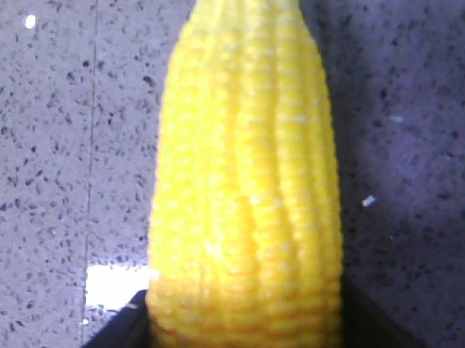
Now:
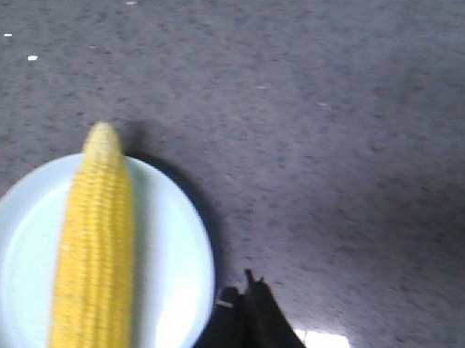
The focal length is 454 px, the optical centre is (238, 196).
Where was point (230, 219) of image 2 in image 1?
out of view
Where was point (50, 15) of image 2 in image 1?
out of view
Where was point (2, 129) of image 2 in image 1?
out of view
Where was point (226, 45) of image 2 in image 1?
out of view
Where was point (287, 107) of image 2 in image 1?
out of view
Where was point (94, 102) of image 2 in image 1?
out of view
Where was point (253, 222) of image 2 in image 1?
out of view
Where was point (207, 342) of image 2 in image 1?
on the gripper
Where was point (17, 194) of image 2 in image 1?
out of view
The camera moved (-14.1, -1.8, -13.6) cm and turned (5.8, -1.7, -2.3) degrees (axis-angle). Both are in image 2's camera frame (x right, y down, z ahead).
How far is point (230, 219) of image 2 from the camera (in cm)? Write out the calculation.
In image 1: out of view, so can't triangulate
Depth by eye ≈ 31.5 cm
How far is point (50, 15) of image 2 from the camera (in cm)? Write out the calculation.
In image 1: out of view, so can't triangulate
Depth by eye ≈ 36.9 cm
